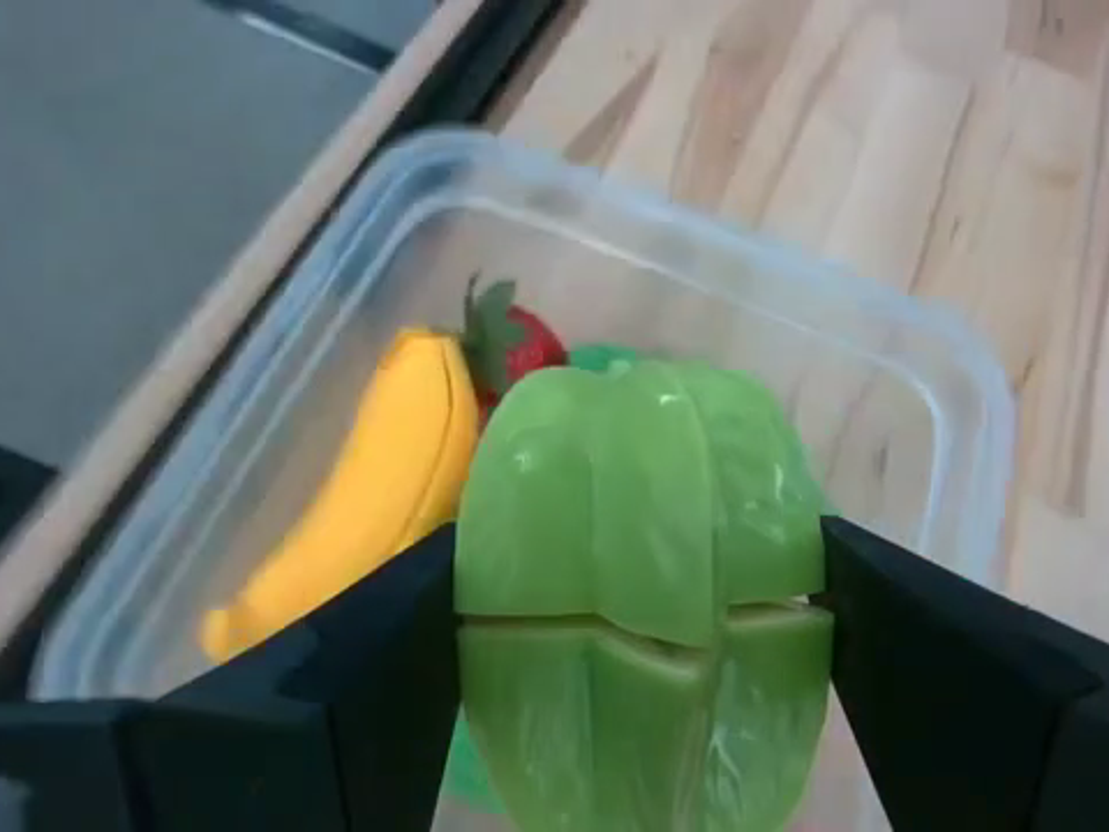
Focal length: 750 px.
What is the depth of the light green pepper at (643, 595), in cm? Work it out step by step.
Real size: about 4.2 cm
Edges: (456, 595), (809, 595)
Size in the image = 809 - 456 = 353 px
Distance = focal length * real size / size in the image = 750 * 4.2 / 353 = 8.9 cm
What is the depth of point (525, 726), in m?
0.09
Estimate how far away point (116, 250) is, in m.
1.22
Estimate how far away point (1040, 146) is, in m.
0.32
